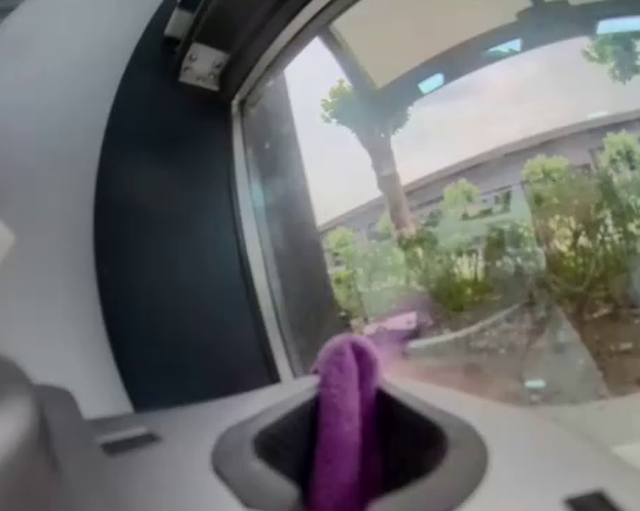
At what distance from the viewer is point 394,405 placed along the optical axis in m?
0.070

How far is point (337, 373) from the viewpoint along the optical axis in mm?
83

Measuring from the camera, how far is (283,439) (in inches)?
2.43

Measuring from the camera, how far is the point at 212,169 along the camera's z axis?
0.191 meters

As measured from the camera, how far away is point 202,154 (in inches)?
7.41

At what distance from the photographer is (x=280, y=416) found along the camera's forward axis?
6.3cm
